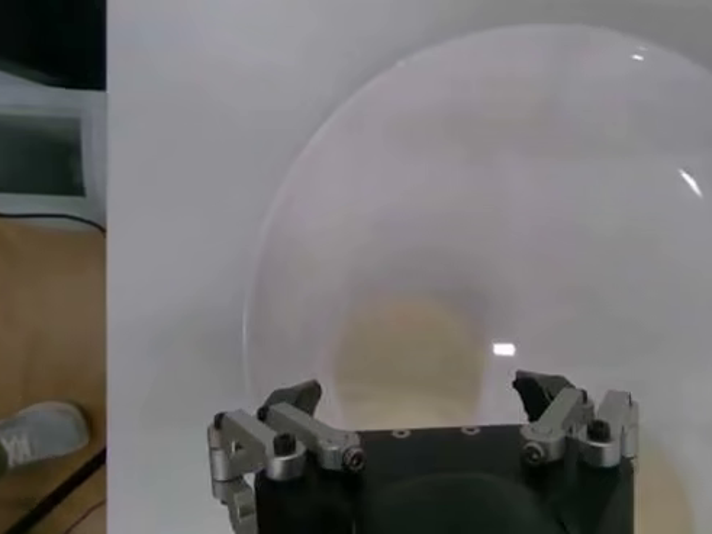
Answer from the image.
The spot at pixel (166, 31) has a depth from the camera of 261 mm.
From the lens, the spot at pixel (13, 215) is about 778 mm away.
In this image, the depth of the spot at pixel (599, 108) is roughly 242 mm.
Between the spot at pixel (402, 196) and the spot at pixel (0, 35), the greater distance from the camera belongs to the spot at pixel (0, 35).
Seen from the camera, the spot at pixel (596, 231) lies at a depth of 247 mm.
